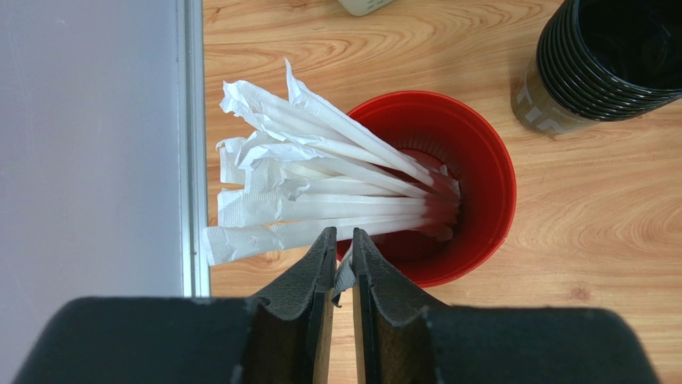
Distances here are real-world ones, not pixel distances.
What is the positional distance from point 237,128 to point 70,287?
0.198 meters

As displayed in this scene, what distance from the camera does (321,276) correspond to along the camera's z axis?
92 millimetres

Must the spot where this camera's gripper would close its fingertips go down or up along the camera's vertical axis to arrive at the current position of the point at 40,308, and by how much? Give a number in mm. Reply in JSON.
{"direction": "down", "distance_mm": 61}

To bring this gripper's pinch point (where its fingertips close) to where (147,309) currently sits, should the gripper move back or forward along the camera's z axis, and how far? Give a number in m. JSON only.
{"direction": "back", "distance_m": 0.117}

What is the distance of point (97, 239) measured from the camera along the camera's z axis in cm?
29.3

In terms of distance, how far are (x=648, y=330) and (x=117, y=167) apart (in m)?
0.494

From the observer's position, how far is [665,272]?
295 mm

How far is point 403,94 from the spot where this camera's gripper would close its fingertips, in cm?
8.7

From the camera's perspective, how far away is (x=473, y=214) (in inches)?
10.04

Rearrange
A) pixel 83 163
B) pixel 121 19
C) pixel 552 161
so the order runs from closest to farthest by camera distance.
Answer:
pixel 83 163 < pixel 552 161 < pixel 121 19

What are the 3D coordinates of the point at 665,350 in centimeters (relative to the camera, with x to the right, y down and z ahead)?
(27.0, 13.1, 29.0)

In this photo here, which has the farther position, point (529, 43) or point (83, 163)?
point (529, 43)

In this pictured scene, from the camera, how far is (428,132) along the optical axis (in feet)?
0.781

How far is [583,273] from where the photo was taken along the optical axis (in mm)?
303

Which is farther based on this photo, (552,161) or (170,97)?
(170,97)

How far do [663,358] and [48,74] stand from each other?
1.796 feet

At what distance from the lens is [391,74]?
0.342 m

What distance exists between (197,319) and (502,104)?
0.348 m

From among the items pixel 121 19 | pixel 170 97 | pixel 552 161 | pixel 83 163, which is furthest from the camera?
pixel 170 97

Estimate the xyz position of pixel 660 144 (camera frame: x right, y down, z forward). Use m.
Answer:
(0.279, -0.045, 0.303)

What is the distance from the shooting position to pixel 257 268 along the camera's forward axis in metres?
0.345

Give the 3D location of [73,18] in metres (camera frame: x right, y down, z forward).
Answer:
(-0.228, -0.147, 0.286)

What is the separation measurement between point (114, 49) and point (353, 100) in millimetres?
234

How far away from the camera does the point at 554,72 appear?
0.707 ft

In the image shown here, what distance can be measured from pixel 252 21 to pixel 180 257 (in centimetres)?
26.7

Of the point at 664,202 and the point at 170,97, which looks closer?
the point at 664,202

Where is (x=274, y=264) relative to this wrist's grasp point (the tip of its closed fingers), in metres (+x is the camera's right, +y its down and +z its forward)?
(-0.070, 0.049, 0.194)
